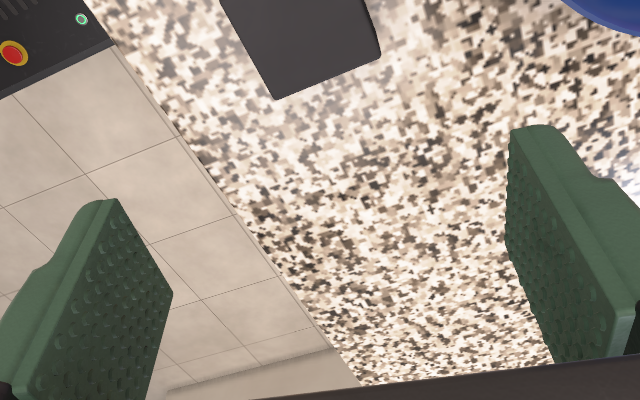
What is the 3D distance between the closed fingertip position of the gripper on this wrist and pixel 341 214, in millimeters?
176

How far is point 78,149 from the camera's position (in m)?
1.35

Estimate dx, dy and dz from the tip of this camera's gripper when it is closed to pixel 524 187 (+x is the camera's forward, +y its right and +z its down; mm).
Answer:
(-22, 44, -8)

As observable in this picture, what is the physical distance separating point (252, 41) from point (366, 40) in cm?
4.7

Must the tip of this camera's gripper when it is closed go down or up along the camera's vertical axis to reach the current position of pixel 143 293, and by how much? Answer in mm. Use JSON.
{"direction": "down", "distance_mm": 19}

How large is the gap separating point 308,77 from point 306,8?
30 mm

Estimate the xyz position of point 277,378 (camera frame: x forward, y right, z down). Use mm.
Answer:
(1941, -164, 690)

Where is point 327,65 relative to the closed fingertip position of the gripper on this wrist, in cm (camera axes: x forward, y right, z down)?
(8.4, 0.3, -6.3)

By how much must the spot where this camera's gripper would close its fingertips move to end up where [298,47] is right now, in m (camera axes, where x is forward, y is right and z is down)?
(0.079, -0.009, -0.069)

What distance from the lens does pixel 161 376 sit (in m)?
2.06

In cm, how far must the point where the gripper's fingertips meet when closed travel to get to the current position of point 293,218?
17.8

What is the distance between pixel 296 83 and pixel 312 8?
33mm

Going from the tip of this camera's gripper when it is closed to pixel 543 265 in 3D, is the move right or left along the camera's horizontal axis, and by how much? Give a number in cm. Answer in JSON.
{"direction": "right", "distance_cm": 4.6}

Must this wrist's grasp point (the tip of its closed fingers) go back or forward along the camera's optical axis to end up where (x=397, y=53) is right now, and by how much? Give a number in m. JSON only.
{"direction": "forward", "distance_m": 0.110}

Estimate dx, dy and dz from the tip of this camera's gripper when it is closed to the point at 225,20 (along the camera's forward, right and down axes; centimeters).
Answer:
(9.9, -4.3, -8.8)

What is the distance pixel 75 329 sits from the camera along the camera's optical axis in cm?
10.0

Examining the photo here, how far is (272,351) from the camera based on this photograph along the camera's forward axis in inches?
76.99

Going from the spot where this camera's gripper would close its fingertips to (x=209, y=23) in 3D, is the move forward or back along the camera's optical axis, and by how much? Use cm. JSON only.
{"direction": "forward", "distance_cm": 10.0}

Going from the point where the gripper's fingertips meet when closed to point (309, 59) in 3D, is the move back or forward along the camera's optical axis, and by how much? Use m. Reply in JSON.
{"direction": "forward", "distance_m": 0.082}

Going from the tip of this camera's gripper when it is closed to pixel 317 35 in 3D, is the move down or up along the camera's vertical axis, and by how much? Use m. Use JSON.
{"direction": "up", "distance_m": 0.073}
